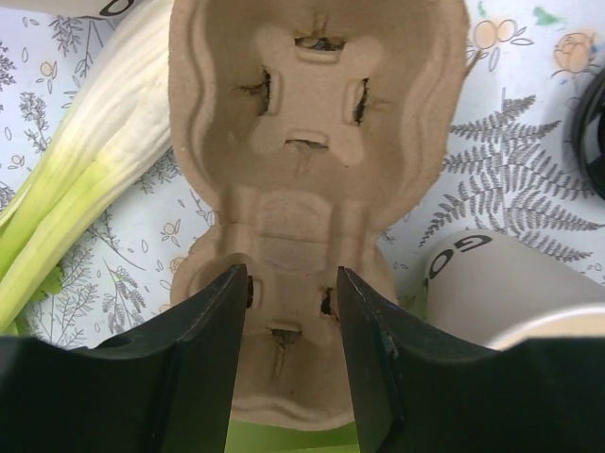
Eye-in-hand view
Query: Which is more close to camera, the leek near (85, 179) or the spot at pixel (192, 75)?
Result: The spot at pixel (192, 75) is closer to the camera.
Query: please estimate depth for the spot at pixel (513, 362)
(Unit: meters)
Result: Roughly 0.034 m from the viewpoint.
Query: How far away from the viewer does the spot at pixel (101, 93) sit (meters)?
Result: Close to 0.174 m.
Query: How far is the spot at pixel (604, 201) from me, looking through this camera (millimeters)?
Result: Roughly 202 mm from the viewpoint.
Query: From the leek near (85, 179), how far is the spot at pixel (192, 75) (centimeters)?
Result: They're about 10.5 cm apart.
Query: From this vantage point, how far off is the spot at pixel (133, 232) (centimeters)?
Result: Somewhere near 24.6 cm.
